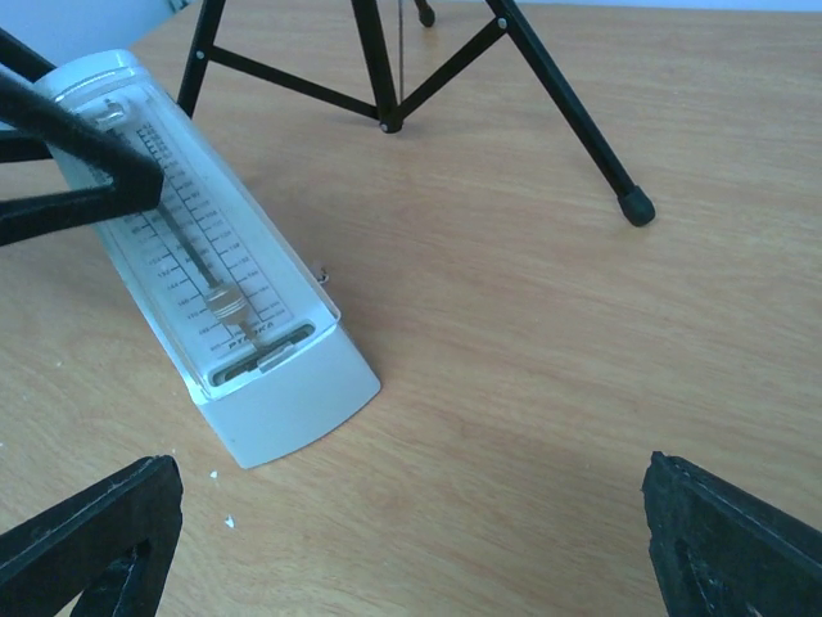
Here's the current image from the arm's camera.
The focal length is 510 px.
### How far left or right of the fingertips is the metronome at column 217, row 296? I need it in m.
0.083 m left

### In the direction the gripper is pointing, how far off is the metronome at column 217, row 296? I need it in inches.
about 4.9 in

